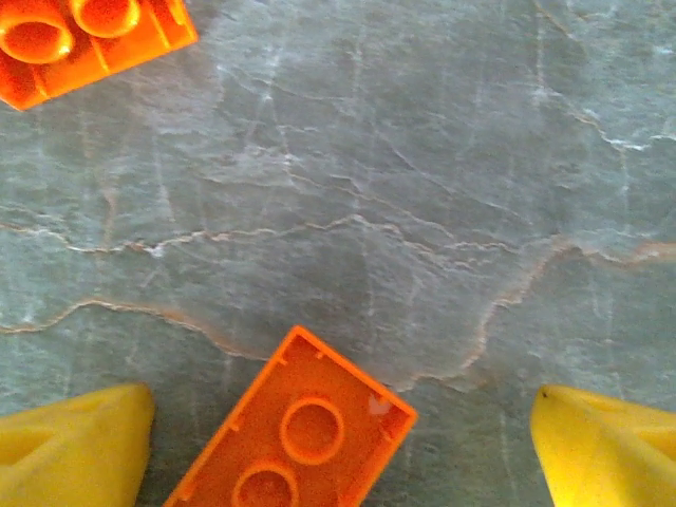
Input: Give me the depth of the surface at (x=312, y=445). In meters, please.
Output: 0.086
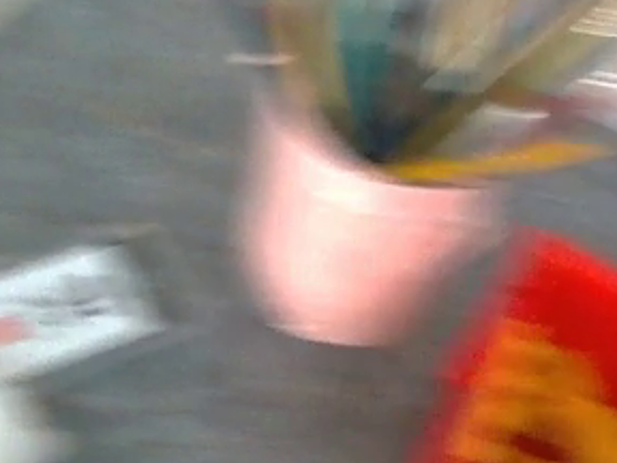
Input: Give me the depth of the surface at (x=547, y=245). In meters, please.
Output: 0.329
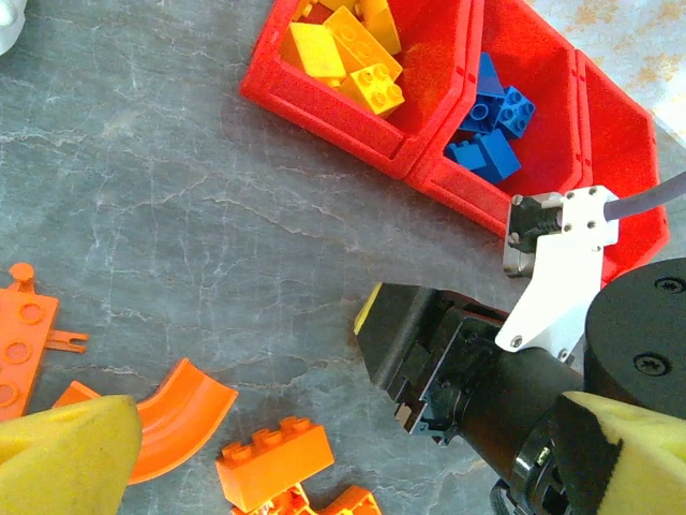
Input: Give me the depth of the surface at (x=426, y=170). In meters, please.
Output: 0.284
